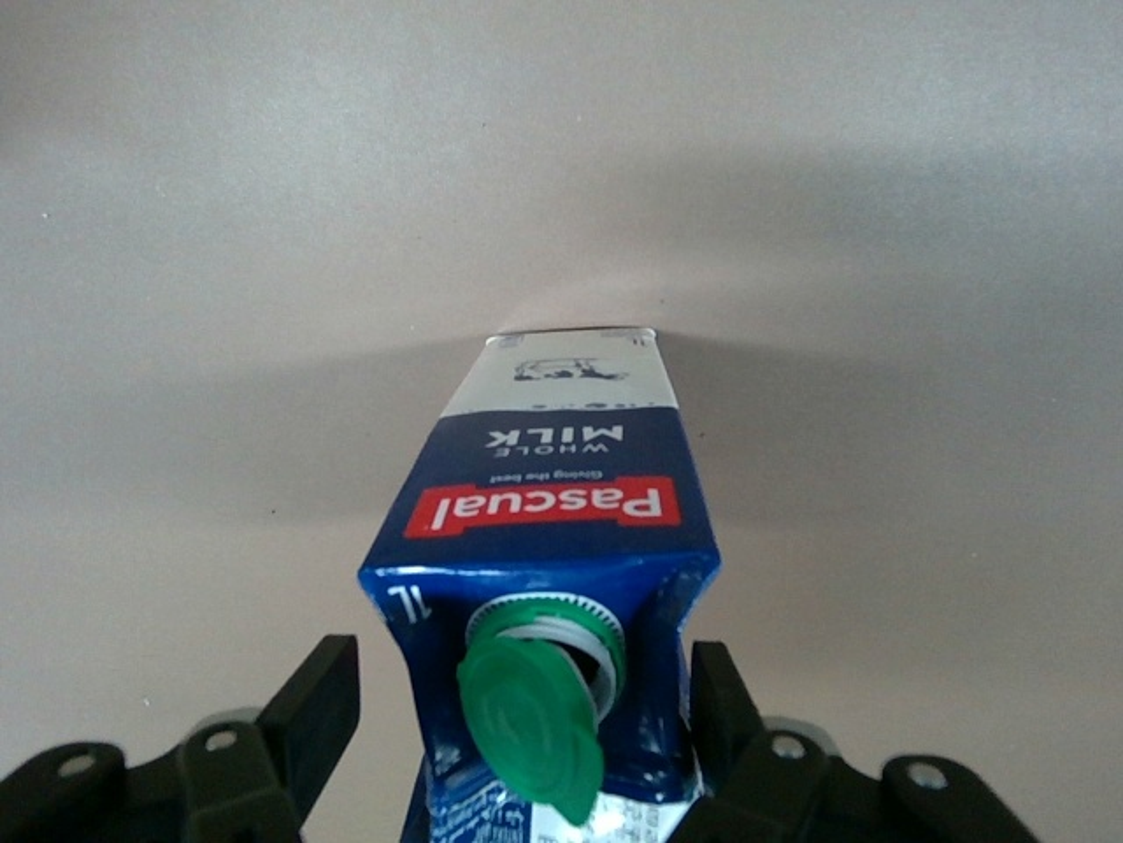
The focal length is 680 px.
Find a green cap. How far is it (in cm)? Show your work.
Location: (523, 694)
Edge pixels: (508, 637), (556, 808)
Apparent span = √((556 − 508)² + (808 − 637)²) = 178 px
True span ≈ 3.0 cm
Distance from the camera = focal length × true span ÷ apparent span = 680 × 3.0 ÷ 178 = 11.5 cm
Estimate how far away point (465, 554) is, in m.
0.129
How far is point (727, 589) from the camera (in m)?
0.350
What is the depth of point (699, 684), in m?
0.141
